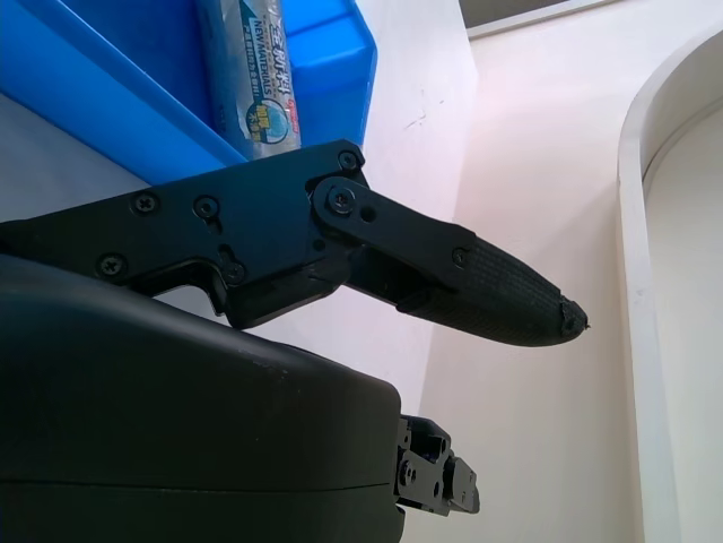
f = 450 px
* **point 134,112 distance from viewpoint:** 15.4 centimeters
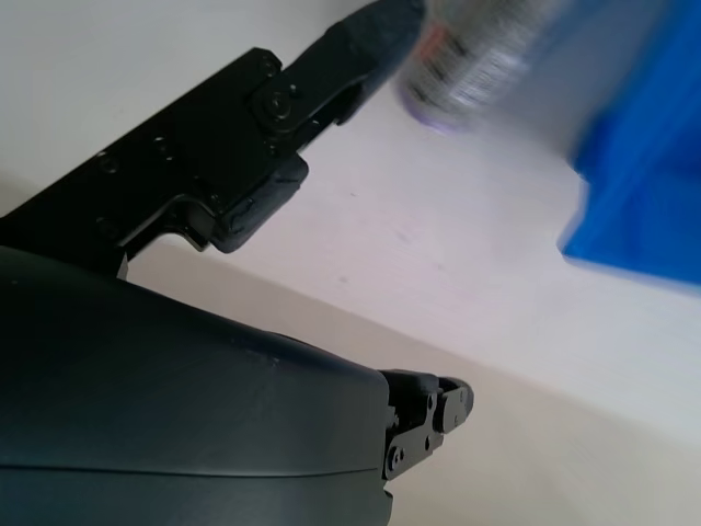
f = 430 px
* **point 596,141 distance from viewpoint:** 23.9 centimeters
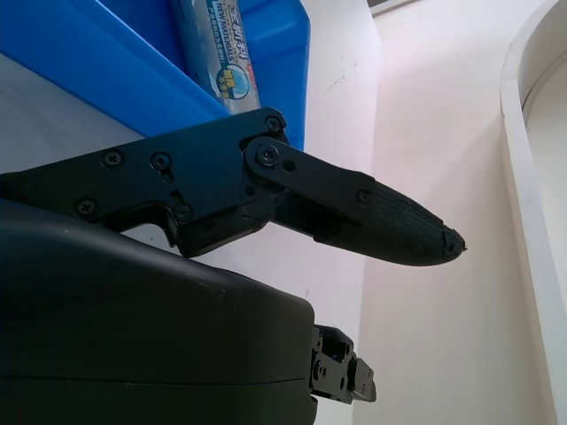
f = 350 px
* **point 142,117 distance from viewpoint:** 19.1 centimeters
